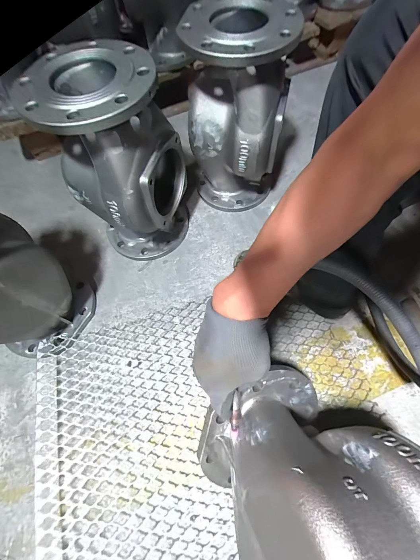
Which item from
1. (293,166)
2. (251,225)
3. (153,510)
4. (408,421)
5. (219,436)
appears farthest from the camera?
(293,166)

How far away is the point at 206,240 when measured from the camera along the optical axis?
0.703 meters

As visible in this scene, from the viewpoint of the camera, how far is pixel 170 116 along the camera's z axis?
3.084ft

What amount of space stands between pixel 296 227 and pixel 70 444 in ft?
1.702

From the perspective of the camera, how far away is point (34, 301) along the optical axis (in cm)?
45.6

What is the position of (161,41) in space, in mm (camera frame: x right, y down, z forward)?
(-132, -643, 717)

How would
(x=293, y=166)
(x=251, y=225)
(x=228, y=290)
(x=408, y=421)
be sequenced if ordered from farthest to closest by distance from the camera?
1. (x=293, y=166)
2. (x=251, y=225)
3. (x=408, y=421)
4. (x=228, y=290)

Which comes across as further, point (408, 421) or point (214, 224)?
point (214, 224)

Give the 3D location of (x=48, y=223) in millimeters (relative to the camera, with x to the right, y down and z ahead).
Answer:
(-463, -161, 761)

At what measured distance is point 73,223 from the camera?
0.734m

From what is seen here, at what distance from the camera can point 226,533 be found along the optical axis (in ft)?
1.442

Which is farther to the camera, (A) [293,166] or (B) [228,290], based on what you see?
(A) [293,166]

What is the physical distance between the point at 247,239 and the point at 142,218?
11.68 inches

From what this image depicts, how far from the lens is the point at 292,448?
0.290 m

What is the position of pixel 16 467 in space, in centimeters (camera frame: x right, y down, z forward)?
(-36.3, 35.2, 49.7)

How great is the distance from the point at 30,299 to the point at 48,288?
1.51 inches

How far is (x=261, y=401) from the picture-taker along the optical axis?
1.302 ft

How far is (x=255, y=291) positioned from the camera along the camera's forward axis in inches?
10.18

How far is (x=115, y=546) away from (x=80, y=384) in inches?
10.37

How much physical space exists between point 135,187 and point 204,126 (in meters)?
0.217

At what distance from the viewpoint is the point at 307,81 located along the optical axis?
0.966m

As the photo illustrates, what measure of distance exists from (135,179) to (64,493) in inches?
20.83

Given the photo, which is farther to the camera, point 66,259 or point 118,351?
point 66,259
